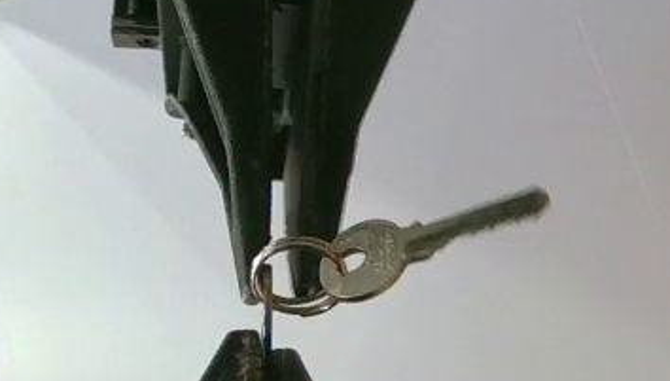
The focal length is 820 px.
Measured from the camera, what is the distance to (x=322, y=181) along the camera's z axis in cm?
13.3

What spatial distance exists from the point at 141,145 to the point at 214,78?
29.91 inches

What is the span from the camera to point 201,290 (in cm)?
79.1

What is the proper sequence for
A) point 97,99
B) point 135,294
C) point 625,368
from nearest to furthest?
point 625,368, point 135,294, point 97,99

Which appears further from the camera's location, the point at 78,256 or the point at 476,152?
the point at 78,256

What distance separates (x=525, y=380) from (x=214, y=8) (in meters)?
0.598

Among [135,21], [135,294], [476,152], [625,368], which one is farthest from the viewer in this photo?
[135,294]

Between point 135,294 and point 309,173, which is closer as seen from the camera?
point 309,173

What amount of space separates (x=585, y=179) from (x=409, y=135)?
16.2cm

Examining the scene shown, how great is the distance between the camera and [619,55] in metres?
0.738

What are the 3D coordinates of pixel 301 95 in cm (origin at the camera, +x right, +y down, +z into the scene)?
(-0.6, -1.6, 14.1)

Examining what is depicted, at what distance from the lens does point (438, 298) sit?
0.722 m

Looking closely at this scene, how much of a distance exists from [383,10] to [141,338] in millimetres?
710

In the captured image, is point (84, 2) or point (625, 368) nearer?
point (625, 368)

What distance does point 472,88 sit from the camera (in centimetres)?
77.3

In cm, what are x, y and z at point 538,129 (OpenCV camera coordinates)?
(17.7, -5.2, 74.1)

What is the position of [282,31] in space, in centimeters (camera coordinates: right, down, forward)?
(-1.0, -3.0, 15.6)

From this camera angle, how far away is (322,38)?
14.0 centimetres

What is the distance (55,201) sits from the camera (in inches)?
34.78

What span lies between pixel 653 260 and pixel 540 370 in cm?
12.6

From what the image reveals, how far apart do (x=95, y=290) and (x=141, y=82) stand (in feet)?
0.766

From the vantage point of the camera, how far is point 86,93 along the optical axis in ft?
3.003

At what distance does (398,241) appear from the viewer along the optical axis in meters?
0.143
